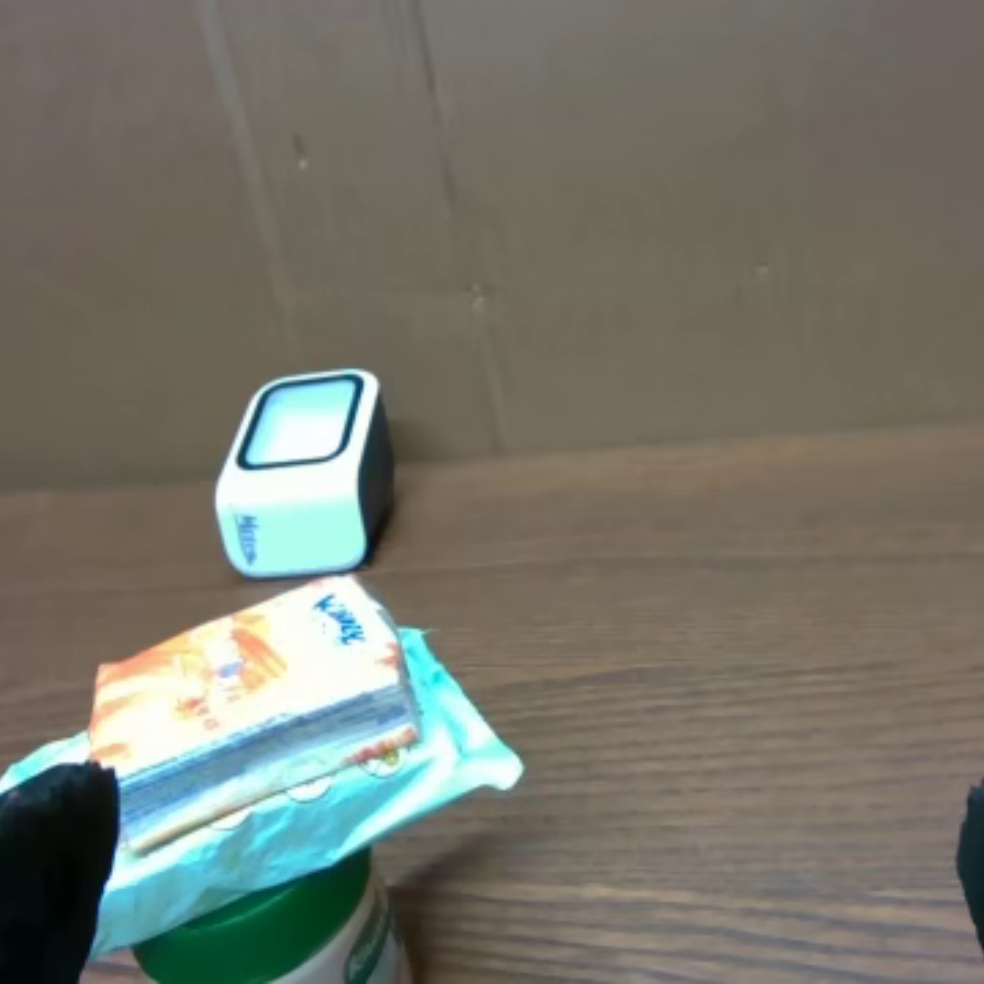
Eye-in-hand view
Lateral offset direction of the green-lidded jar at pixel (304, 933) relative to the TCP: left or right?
left

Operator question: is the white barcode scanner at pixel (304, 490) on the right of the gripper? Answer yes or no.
no

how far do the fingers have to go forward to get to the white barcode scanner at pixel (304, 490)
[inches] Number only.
15.3

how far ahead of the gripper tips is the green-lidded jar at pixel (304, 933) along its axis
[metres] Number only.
0.082

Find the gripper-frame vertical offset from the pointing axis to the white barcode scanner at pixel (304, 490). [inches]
down: 5.5

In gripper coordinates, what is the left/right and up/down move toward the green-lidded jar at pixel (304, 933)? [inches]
left: 2.3, down: 4.8

